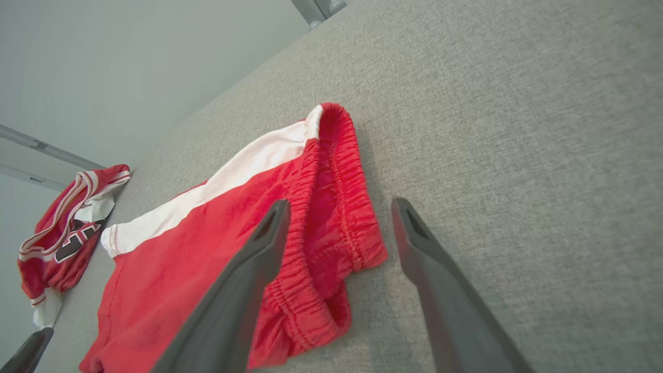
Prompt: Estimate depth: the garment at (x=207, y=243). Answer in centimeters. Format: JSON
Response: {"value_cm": 19.2}

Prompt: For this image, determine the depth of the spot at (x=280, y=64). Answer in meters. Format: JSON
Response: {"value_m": 0.287}

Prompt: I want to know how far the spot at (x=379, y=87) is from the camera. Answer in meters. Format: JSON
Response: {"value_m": 0.174}

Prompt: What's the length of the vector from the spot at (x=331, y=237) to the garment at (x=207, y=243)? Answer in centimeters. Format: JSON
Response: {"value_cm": 11.2}

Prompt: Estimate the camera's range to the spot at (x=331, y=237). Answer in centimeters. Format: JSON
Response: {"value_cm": 13.3}

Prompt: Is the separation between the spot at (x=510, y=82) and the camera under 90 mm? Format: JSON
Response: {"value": false}

